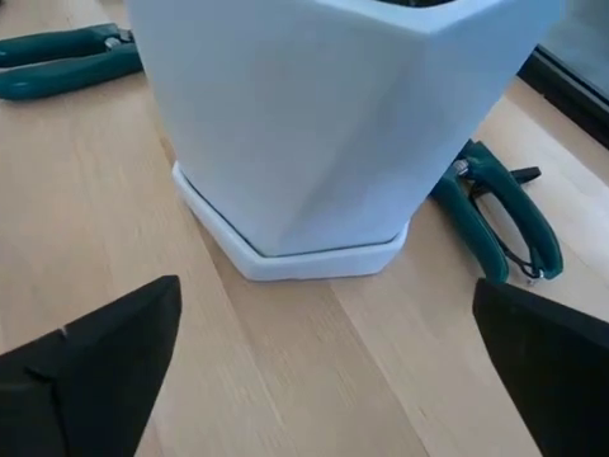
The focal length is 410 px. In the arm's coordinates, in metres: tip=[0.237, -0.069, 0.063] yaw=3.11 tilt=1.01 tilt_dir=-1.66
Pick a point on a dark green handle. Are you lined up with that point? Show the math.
Dark green handle: at (46, 46)
Where the gripper would land if lowered vertically: (300, 385)
Error right in the picture ≈ -0.167 m
Error up in the picture ≈ 0.202 m
Picture right, in the arm's axes = (cos(yaw), sin(yaw)) = (cos(3.11), sin(3.11)) = (-1.000, 0.032)
Picture up, in the arm's axes = (-sin(yaw), cos(yaw)) = (-0.032, -1.000)
Move = error right × picture right + error up × picture up = -0.167 × (-1.000, 0.032) + 0.202 × (-0.032, -1.000) = (0.161, -0.207) m
Goal = tip + move = (0.237, -0.069) + (0.161, -0.207) = (0.398, -0.276) m
Distance to move = √(0.161² + (-0.207)²) = 0.262 m
Lined up (within 0.02 m)? 0.262 ≥ 0.02, so no
